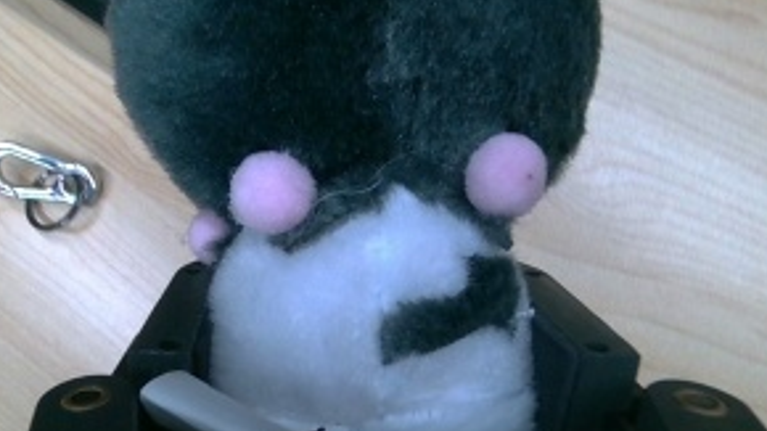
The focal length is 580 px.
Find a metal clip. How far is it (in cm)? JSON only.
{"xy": [64, 183], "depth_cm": 24.6}
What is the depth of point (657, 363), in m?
0.214
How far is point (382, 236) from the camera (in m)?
0.070
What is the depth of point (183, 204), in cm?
24.3
